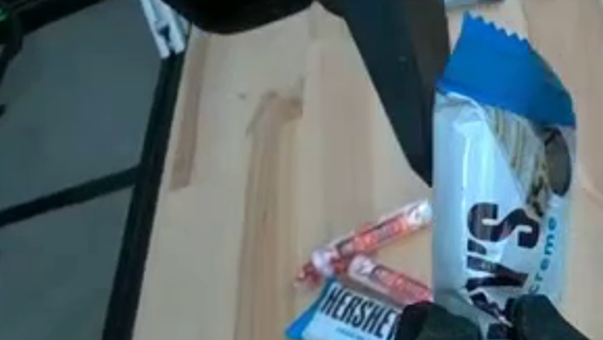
<question>How far away does the spot at pixel (176, 336) sit from the point where this was shot in meters? Number only.</question>
<answer>0.354</answer>
<question>The spot at pixel (449, 94) vs the spot at pixel (443, 55), which is nearer the lens?</question>
<answer>spot at pixel (449, 94)</answer>
<question>Is the camera closer to the spot at pixel (180, 30) than to the spot at pixel (395, 174)? (Y/N)</question>
<answer>N.</answer>
<question>From where this photo was taken, how far away is the spot at pixel (65, 107) in meters? Number only.</question>
<answer>2.268</answer>
<question>Camera-to-spot at pixel (470, 117) range in meters? Number only.</question>
<answer>0.097</answer>
